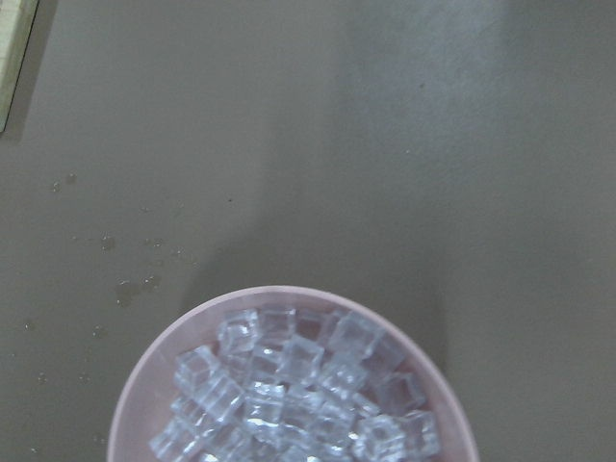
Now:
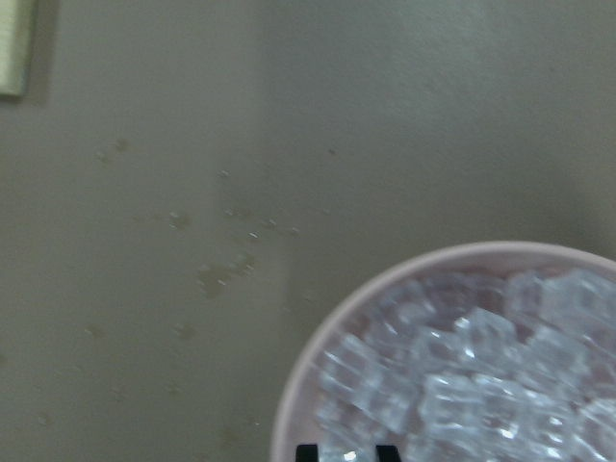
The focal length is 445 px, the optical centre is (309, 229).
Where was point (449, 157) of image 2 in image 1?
[317, 213]
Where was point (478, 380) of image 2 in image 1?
[289, 389]
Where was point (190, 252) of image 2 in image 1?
[112, 269]
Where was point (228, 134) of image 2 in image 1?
[153, 178]
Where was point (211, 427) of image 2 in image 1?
[110, 414]
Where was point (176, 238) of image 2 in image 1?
[103, 257]
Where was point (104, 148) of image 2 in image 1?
[58, 180]
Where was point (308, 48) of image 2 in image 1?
[221, 117]
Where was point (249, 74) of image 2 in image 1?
[175, 133]
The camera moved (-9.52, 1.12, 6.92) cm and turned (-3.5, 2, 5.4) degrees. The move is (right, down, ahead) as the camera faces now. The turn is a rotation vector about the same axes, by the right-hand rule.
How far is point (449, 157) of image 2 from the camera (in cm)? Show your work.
Same point in image 1: (317, 213)
Lens distortion: small
With the camera's turn undone = (317, 213) rotated by (3.5, -2, -5.4) degrees = (299, 186)
Disparity in x = 299 - 449 = -150 px
Pixels from centre = 299 - 309 = -10 px
Depth = (focal length * move right - pixels from centre * move ahead) / disparity = (445 * (-9.52) - (-10) * 6.92) / (-150) = (-4236.4 - (-69.2)) / (-150) = -4167.2 / (-150) = 27.8 cm
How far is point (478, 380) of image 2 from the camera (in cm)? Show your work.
Same point in image 1: (289, 389)
Lens distortion: small
With the camera's turn undone = (289, 389) rotated by (3.5, -2, -5.4) degrees = (288, 361)
Disparity in x = 288 - 478 = -190 px
Pixels from centre = 288 - 309 = -21 px
Depth = (focal length * move right - pixels from centre * move ahead) / disparity = (445 * (-9.52) - (-21) * 6.92) / (-190) = (-4236.4 - (-145.32)) / (-190) = -4091.08 / (-190) = 21.5 cm
